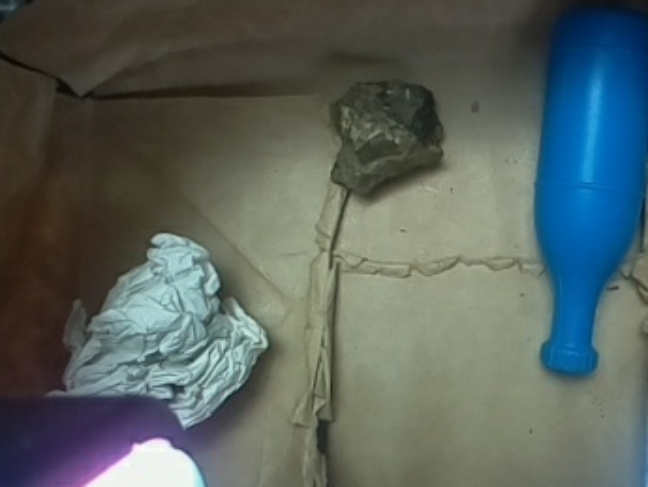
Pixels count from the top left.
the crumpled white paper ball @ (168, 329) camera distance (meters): 0.180
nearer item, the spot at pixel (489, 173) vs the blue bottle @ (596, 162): blue bottle @ (596, 162)
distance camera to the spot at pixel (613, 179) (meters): 0.173
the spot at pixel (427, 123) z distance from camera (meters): 0.197
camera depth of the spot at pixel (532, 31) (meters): 0.199
